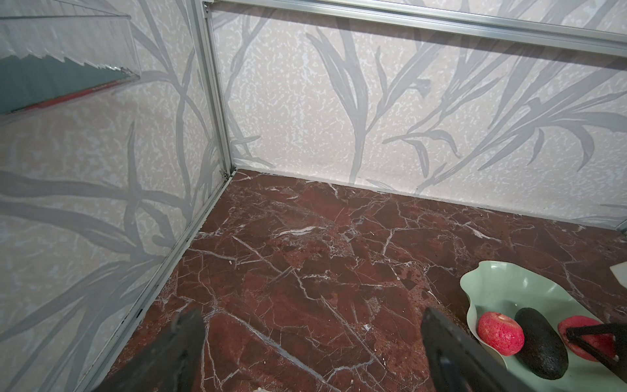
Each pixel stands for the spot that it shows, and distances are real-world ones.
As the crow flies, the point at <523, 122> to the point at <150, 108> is 0.809 meters.
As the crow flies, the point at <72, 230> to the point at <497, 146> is 0.867 meters.
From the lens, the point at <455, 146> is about 0.583 meters away.
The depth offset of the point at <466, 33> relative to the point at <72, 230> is 0.112 meters.
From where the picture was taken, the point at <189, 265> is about 0.431 meters away.
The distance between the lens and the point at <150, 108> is 0.396 meters.
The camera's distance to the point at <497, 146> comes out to 0.568 meters.
